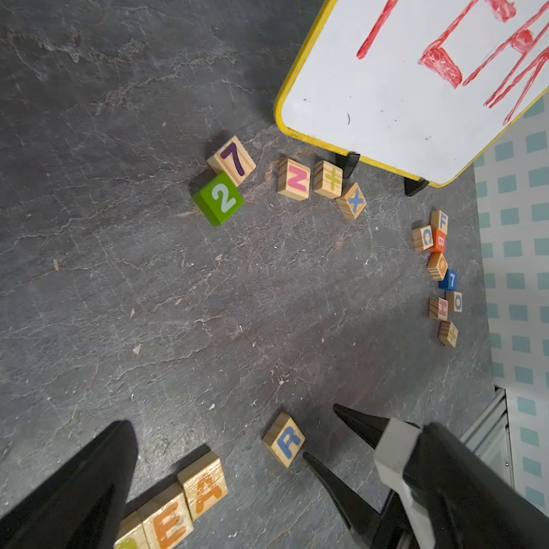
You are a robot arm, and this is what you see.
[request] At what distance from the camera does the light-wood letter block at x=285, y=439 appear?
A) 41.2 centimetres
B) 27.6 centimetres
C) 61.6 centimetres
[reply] B
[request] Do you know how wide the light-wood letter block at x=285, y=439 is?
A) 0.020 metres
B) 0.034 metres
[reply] B
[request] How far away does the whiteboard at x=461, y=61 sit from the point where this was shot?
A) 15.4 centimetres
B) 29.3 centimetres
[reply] B
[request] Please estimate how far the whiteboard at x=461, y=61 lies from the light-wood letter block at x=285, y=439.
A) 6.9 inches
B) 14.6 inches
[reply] B
